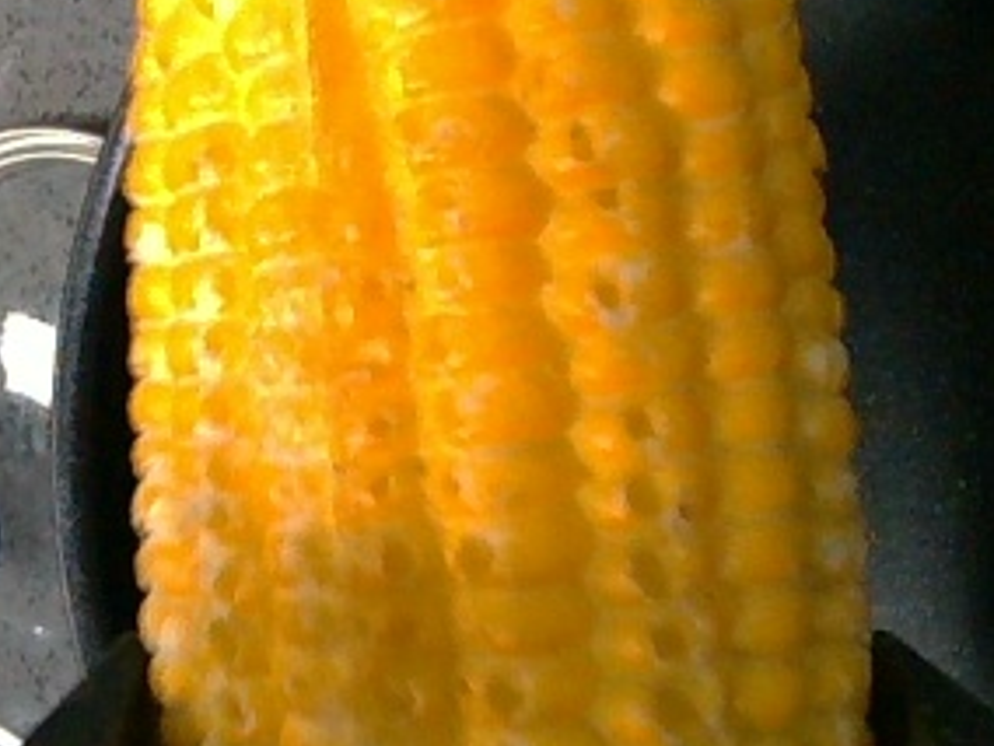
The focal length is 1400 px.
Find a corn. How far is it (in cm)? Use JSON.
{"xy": [484, 376], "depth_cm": 7.8}
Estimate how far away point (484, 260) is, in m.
0.08
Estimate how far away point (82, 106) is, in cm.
29.3
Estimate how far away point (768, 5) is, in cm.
8.7
